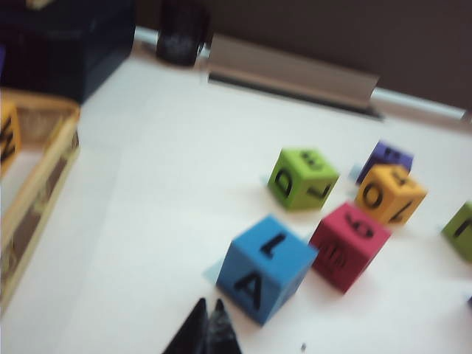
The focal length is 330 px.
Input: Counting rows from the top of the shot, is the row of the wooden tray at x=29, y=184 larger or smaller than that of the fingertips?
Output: The row number is smaller for the wooden tray at x=29, y=184.
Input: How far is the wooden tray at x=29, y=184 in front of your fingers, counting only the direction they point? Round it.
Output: About 14 cm.
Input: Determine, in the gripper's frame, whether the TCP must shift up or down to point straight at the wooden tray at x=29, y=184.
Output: It's down.
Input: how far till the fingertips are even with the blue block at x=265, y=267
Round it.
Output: Something like 11 cm.
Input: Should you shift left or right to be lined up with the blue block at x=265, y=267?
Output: The answer is right.
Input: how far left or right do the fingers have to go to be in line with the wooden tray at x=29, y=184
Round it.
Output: 14 cm to the left or so.
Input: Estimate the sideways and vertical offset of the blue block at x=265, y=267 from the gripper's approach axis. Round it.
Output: It's 2 cm to the right and 9 cm down.
